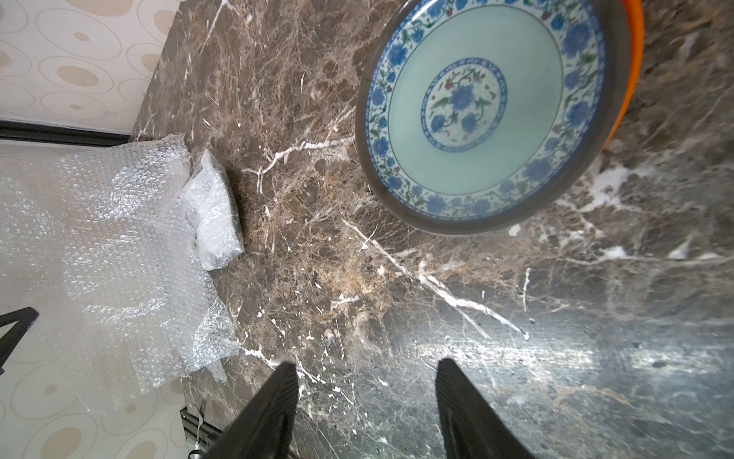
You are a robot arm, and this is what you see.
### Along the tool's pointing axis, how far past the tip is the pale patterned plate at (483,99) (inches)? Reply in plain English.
The remaining forward travel before the fingers are even with the pale patterned plate at (483,99) is 4.5 in.

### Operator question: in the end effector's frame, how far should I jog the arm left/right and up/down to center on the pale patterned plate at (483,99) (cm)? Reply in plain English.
The sideways and vertical offset from the gripper's axis to the pale patterned plate at (483,99) is 7.1 cm right and 8.3 cm up.

